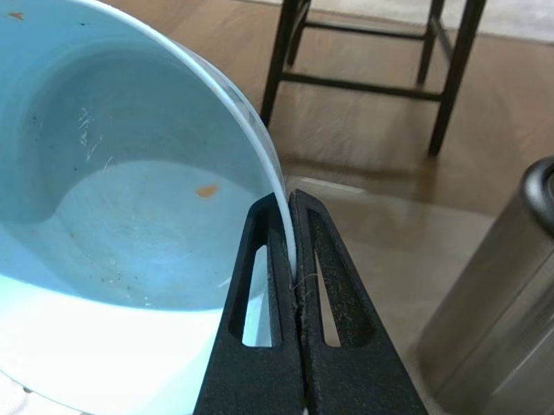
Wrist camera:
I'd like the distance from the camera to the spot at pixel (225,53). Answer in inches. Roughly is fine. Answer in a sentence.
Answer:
I'd estimate 60 inches.
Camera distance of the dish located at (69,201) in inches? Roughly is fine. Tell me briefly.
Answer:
Looks like 6 inches.
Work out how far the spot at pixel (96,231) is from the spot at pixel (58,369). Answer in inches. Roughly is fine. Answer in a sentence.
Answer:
It's about 2 inches.
